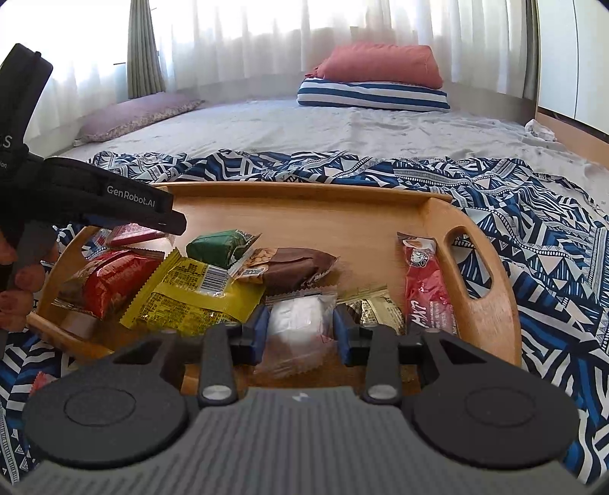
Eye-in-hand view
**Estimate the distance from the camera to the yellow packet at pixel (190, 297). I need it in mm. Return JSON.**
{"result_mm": 172}

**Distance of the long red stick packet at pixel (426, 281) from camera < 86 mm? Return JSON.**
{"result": false}

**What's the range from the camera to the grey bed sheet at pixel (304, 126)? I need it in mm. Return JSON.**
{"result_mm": 716}

